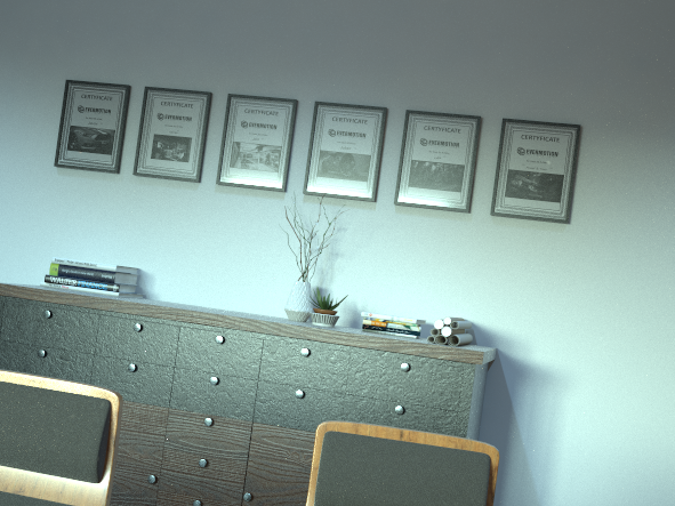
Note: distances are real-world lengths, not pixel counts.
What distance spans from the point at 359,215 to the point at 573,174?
3.57ft

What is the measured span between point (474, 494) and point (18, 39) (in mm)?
4489

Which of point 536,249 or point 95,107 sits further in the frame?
point 95,107

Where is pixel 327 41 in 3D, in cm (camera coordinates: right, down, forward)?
(-5, -110, 530)

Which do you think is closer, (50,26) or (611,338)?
(611,338)

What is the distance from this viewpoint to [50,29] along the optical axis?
18.6ft

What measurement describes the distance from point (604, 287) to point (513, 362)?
572 mm

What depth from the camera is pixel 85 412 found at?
7.21 ft

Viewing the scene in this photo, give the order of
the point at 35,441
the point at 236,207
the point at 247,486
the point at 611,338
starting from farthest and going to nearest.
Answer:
the point at 236,207, the point at 611,338, the point at 247,486, the point at 35,441

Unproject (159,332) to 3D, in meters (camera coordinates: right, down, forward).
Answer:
(-0.81, 0.37, 4.61)

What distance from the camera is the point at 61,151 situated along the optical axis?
558 centimetres

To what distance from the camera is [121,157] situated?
552 centimetres

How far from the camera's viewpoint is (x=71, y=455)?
2180mm

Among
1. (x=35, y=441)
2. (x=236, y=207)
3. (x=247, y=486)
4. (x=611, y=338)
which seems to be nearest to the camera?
(x=35, y=441)

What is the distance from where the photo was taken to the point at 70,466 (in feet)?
7.17

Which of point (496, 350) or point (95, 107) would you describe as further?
point (95, 107)

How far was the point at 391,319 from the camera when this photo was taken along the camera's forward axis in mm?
4807

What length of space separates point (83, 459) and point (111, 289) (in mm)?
3026

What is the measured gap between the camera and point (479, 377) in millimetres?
4527

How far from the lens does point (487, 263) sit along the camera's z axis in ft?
16.5

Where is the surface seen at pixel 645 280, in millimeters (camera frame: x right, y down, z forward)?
(1478, 132, 4856)

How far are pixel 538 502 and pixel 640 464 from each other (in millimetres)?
515

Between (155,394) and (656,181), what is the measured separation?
8.45 feet
